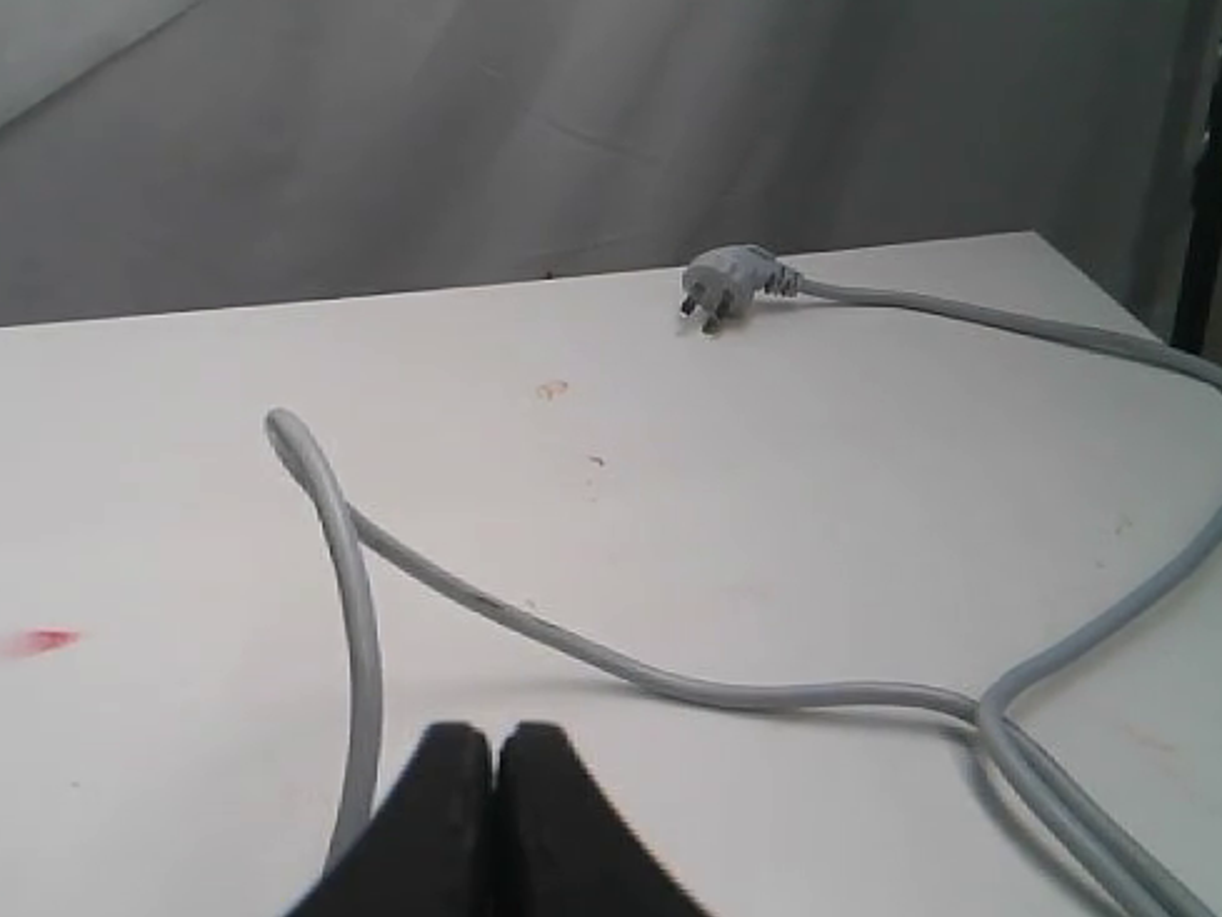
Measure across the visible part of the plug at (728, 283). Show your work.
True span: about 5.4 cm
Edges: (680, 305), (780, 261)
Span in the image = sqrt((780 - 680)^2 + (305 - 261)^2) = 109 px
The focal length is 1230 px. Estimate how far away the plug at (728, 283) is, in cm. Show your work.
Depth = focal length * true span / span in the image = 1230 * 5.4 / 109 = 60.9 cm
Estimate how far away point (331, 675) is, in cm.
41.8
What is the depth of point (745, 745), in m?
0.38
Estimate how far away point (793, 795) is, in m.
0.36
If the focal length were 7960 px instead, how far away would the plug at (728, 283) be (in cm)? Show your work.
Depth = focal length * true span / span in the image = 7960 * 5.4 / 109 = 394.3 cm
